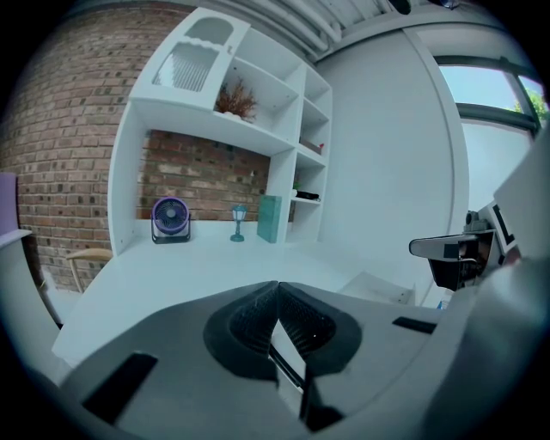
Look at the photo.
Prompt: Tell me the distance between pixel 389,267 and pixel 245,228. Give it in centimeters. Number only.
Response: 89

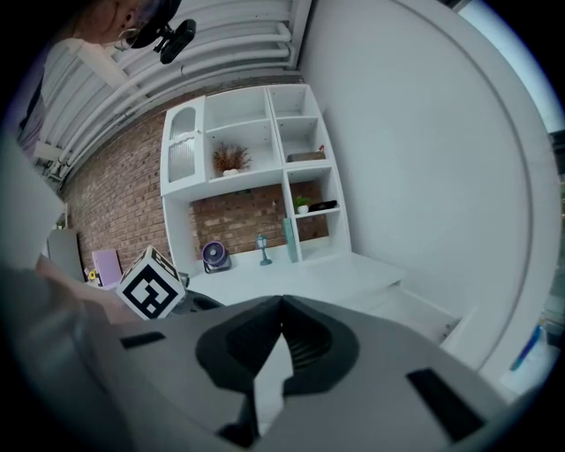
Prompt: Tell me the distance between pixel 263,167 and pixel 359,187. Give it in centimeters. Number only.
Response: 64

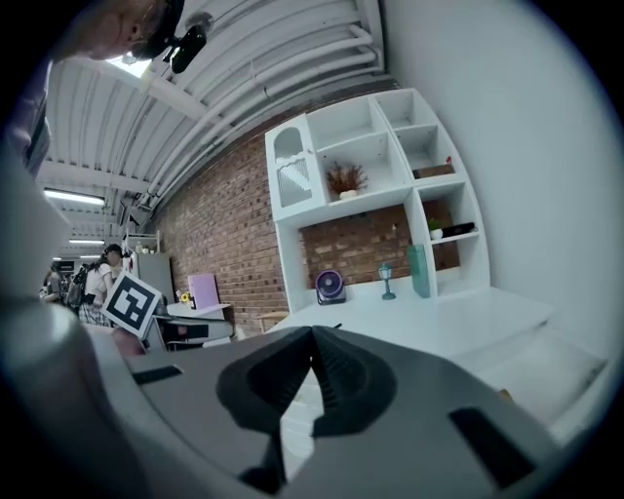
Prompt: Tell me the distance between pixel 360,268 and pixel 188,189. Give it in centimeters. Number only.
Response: 243

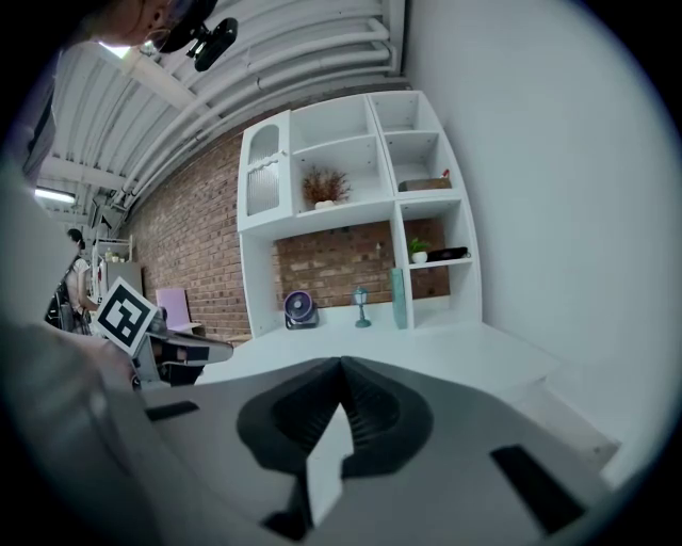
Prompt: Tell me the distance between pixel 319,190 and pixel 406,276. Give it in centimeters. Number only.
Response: 56

